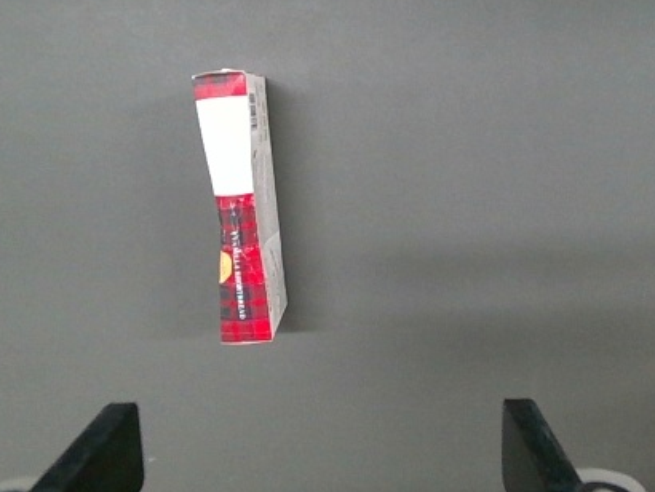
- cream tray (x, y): Cream tray not found
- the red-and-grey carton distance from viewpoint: 483 millimeters
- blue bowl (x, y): No blue bowl visible
